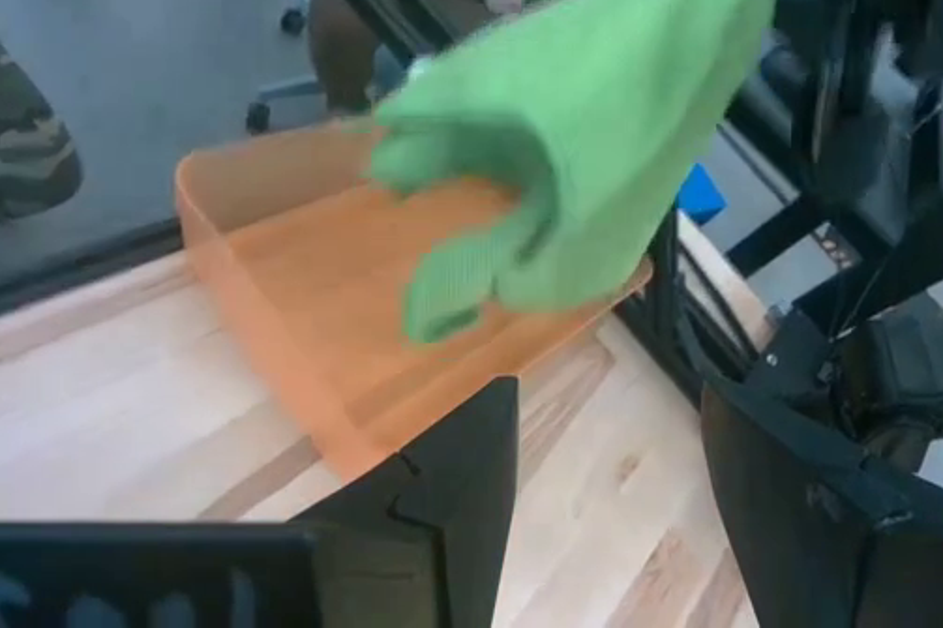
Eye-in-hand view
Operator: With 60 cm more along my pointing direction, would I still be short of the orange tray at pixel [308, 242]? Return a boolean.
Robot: false
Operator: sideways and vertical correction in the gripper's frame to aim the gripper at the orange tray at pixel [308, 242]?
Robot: left by 16.6 cm, down by 4.9 cm
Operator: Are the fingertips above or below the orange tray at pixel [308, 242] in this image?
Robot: below
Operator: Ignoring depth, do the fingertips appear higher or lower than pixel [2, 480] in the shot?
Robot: higher
